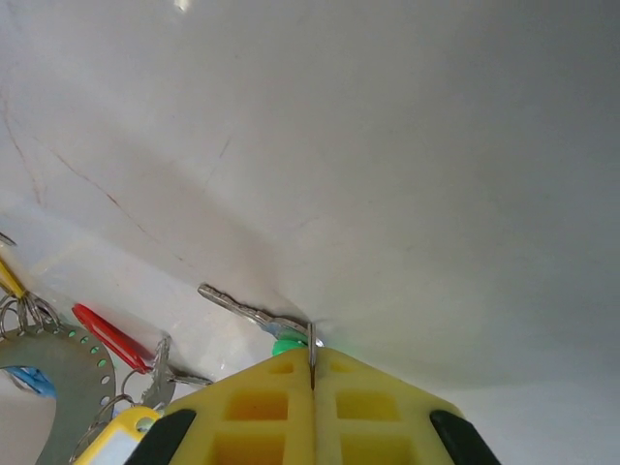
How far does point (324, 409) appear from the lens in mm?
64

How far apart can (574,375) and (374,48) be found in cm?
6.4

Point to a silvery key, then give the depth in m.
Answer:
(243,310), 0.106 m

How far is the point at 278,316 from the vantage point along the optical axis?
0.328 feet

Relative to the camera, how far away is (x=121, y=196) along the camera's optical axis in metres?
0.098

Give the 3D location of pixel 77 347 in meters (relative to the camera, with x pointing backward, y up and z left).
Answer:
(-0.206, -0.063, 0.126)

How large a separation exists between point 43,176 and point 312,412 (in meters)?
0.104

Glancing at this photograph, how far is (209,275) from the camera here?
4.06 inches

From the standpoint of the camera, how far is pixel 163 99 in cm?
6.9

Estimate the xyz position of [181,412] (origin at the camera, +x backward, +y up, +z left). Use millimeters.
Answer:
(-63, -30, 21)

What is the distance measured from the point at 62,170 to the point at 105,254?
3.4 centimetres

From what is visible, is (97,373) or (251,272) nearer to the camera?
(251,272)

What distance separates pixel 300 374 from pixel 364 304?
0.063ft

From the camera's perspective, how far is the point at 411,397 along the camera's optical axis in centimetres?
6.8

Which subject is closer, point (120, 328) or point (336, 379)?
point (336, 379)

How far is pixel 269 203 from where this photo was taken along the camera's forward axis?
7.3cm

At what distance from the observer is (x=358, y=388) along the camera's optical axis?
71 millimetres

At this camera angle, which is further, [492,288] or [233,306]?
[233,306]
